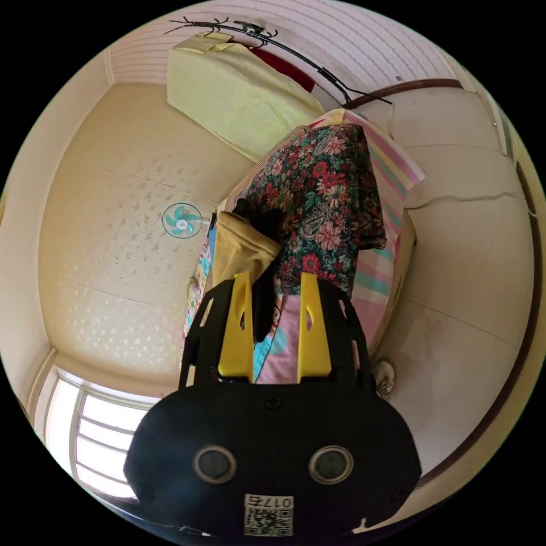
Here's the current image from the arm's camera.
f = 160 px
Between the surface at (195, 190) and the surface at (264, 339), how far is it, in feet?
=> 6.6 ft
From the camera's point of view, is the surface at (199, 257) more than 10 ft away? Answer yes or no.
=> no
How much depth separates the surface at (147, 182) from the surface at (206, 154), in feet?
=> 0.7 ft
